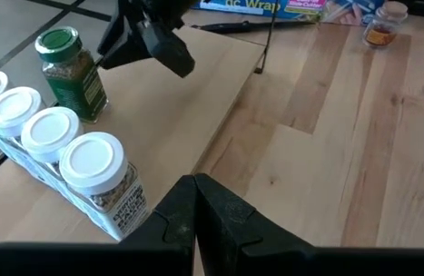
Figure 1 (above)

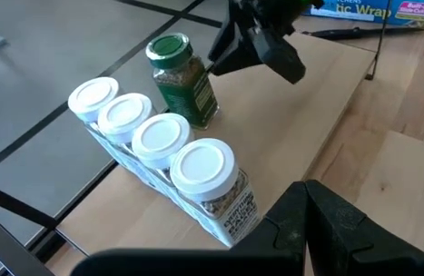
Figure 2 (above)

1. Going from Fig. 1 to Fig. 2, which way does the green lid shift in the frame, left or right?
right
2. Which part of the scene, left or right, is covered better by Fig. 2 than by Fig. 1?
left
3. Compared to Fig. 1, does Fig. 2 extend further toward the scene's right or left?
left
